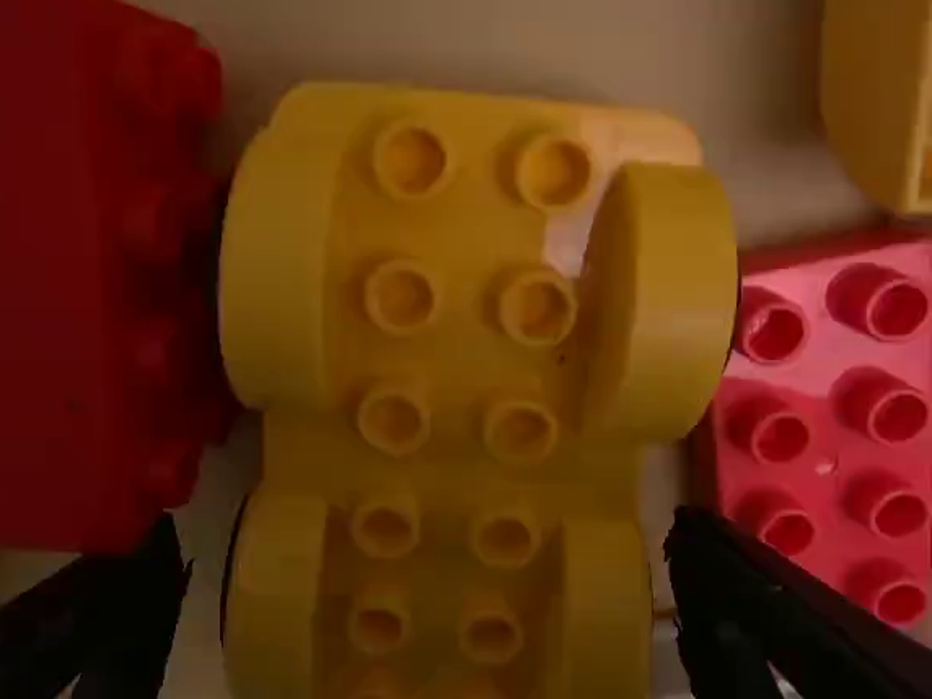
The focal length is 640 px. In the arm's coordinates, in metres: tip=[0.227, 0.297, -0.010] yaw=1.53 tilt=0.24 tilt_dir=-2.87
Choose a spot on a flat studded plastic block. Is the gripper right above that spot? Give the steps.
Flat studded plastic block: at (826, 408)
Going straight down, the gripper lands at: (427, 545)
Gap right in the image ≈ 0.058 m
Gap up in the image ≈ 0.020 m
Image right, in the arm's axes = (cos(yaw), sin(yaw)) = (cos(1.53), sin(1.53)) = (0.041, 0.999)
Image up, in the arm's axes = (-sin(yaw), cos(yaw)) = (-0.999, 0.041)
Move = gap right * image right + gap up * image up = 0.058 * (0.041, 0.999) + 0.020 * (-0.999, 0.041) = (-0.018, 0.059) m
Target = tip + move = (0.227, 0.297) + (-0.018, 0.059) = (0.209, 0.356) m
Length of the move = sqrt((-0.018)^2 + 0.059^2) = 0.062 m
Lined up (within 0.02 m)? 0.062 >= 0.02, so no
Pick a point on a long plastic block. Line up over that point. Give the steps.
Long plastic block: at (54, 259)
Going straight down, the gripper lands at: (427, 545)
Gap right in the image ≈ -0.038 m
Gap up in the image ≈ 0.046 m
Image right, in the arm's axes = (cos(yaw), sin(yaw)) = (cos(1.53), sin(1.53)) = (0.041, 0.999)
Image up, in the arm's axes = (-sin(yaw), cos(yaw)) = (-0.999, 0.041)
Move = gap right * image right + gap up * image up = -0.038 * (0.041, 0.999) + 0.046 * (-0.999, 0.041) = (-0.048, -0.036) m
Target = tip + move = (0.227, 0.297) + (-0.048, -0.036) = (0.179, 0.261) m
Length of the move = sqrt((-0.048)^2 + (-0.036)^2) = 0.060 m
Lined up already (within 0.02 m)? 0.060 >= 0.02, so no
